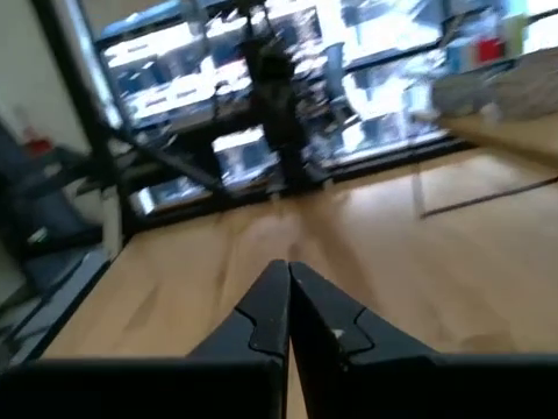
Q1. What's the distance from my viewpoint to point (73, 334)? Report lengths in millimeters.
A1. 454 mm.

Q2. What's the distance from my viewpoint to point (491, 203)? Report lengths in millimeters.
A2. 533 mm.

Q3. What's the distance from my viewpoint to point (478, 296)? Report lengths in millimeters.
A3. 368 mm.

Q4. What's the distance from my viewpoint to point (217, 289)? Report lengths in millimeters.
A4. 483 mm.

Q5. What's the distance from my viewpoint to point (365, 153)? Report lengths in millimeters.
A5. 834 mm.

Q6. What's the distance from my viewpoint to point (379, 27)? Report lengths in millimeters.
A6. 3658 mm.

